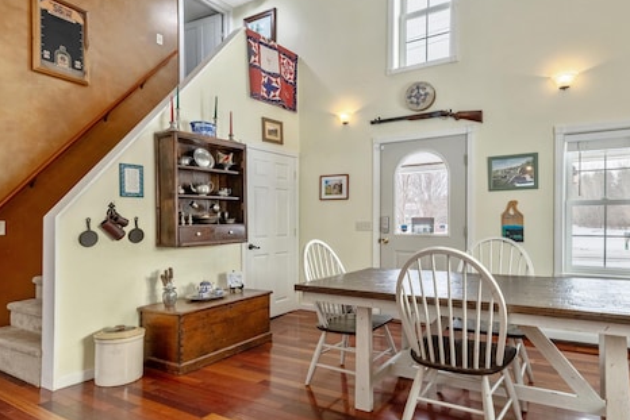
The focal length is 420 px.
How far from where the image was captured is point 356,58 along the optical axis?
198 inches

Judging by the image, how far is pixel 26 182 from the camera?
3.79m

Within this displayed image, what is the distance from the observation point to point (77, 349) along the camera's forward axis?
309cm

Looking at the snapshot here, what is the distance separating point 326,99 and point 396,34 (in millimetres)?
1128

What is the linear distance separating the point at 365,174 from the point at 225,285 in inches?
78.9

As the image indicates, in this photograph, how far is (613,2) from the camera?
3.53m

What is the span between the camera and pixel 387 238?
4.75m

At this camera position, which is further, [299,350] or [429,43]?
[429,43]

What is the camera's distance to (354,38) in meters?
5.05

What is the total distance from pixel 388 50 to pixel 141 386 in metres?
4.10

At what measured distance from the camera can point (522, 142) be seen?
13.0 feet

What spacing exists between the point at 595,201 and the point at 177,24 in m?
5.18

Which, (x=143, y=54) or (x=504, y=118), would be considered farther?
(x=143, y=54)

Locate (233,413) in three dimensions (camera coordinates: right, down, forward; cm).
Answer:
(-47, 119, 251)

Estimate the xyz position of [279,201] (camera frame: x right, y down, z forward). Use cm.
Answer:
(-42, -10, 512)

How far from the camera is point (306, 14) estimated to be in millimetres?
5479

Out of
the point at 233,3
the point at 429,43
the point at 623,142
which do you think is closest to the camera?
the point at 623,142

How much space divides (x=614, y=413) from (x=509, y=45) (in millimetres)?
3443

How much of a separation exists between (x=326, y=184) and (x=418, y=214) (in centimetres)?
124

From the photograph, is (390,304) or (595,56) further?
(595,56)

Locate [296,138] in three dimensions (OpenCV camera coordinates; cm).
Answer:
(-22, -93, 543)

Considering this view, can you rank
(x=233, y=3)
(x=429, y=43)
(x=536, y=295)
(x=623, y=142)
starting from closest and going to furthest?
(x=536, y=295), (x=623, y=142), (x=429, y=43), (x=233, y=3)

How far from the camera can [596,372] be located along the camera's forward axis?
9.90ft
